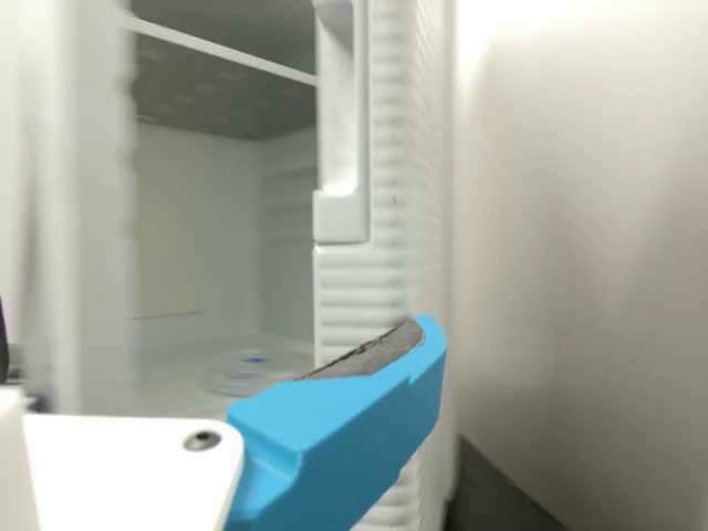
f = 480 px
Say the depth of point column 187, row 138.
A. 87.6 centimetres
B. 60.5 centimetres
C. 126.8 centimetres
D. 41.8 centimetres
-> B. 60.5 centimetres
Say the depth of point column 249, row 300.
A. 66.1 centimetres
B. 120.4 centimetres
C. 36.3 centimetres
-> A. 66.1 centimetres
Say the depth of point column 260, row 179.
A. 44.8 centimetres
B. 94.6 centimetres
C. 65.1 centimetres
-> C. 65.1 centimetres
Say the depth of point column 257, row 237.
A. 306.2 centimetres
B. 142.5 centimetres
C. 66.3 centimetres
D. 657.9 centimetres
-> C. 66.3 centimetres
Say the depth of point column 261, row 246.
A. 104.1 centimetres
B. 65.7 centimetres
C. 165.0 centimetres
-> B. 65.7 centimetres
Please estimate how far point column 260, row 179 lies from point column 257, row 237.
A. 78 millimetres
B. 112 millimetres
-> A. 78 millimetres
